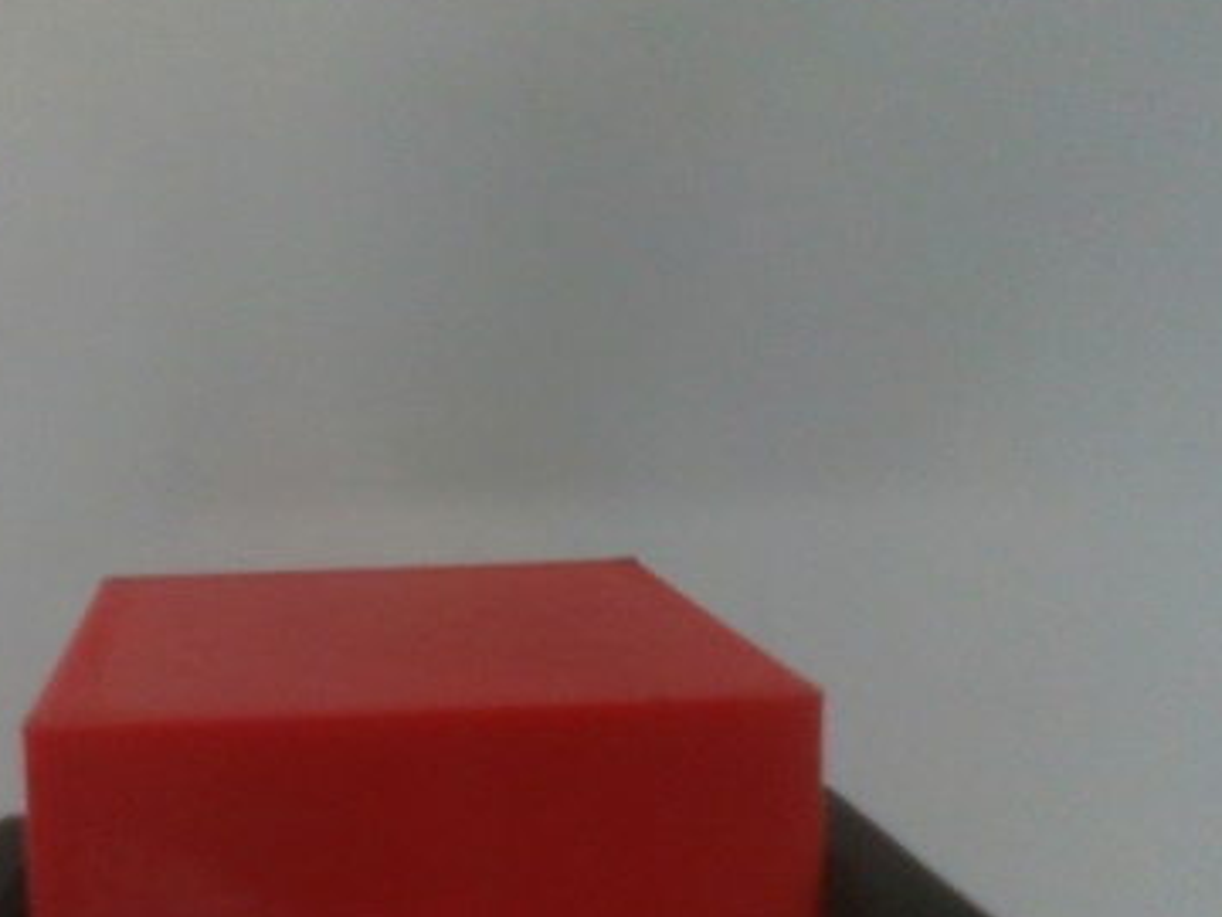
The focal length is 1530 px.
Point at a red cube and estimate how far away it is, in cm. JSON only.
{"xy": [426, 789], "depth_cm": 9.8}
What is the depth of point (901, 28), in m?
0.19
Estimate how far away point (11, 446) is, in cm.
18.4
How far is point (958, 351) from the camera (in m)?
0.19
